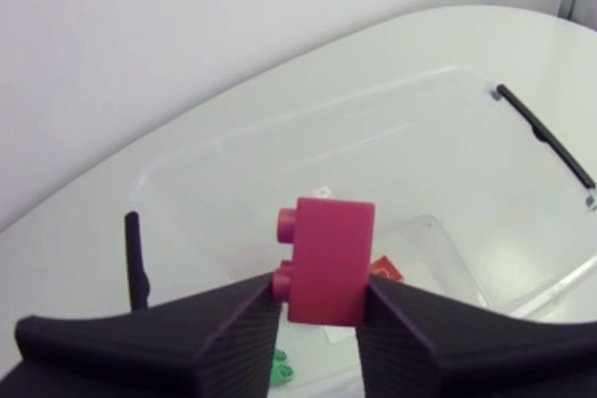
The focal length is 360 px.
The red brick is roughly 22 mm across.
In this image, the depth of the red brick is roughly 97 mm.
